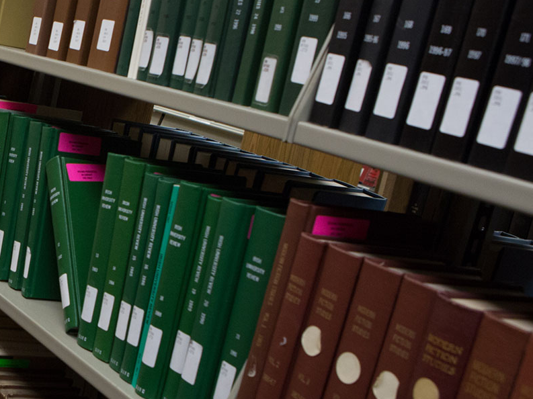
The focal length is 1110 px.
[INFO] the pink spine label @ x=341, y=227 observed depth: 40 in.
